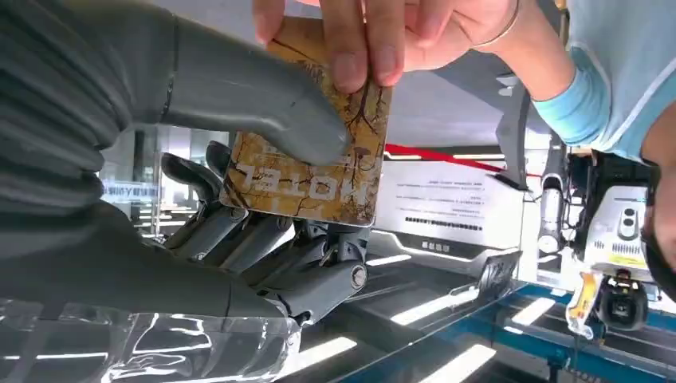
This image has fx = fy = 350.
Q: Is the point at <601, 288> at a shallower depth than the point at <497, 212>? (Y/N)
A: Y
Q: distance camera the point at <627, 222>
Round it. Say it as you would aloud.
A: one hundred thirty-nine centimetres
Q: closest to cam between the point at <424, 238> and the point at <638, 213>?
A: the point at <638, 213>
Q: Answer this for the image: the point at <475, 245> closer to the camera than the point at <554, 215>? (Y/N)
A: N
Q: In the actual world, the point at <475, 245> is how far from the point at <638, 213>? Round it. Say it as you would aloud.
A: six hundred twenty-two centimetres
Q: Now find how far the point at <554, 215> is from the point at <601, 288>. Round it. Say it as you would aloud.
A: thirty-eight centimetres
